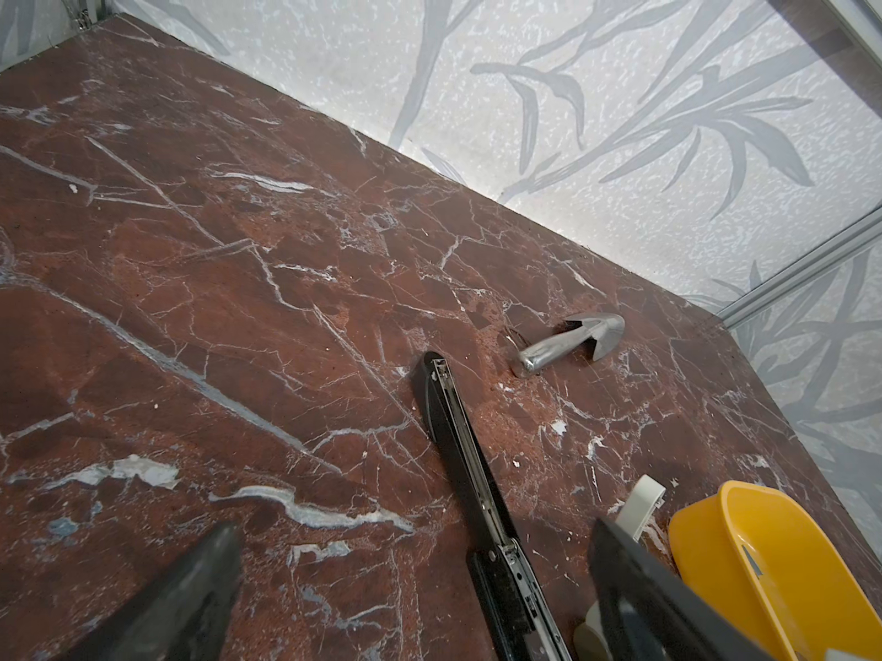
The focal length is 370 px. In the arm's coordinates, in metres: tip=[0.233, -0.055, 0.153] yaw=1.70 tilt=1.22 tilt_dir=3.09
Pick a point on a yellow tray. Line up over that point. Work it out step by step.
Yellow tray: at (740, 561)
Spot straight below the gripper: (285, 613)
Offset right in the image ≈ 0.320 m
Offset up in the image ≈ 0.035 m
Image right, in the arm's axes = (cos(yaw), sin(yaw)) = (cos(1.70), sin(1.70)) = (-0.129, 0.992)
Image up, in the arm's axes = (-sin(yaw), cos(yaw)) = (-0.992, -0.129)
Move = offset right * image right + offset up * image up = 0.320 * (-0.129, 0.992) + 0.035 * (-0.992, -0.129) = (-0.076, 0.313) m
New position = tip + move = (0.233, -0.055) + (-0.076, 0.313) = (0.157, 0.258) m
Length of the move = sqrt((-0.076)^2 + 0.313^2) = 0.322 m
Lined up before the move (within 0.02 m)? 0.322 >= 0.02, so no
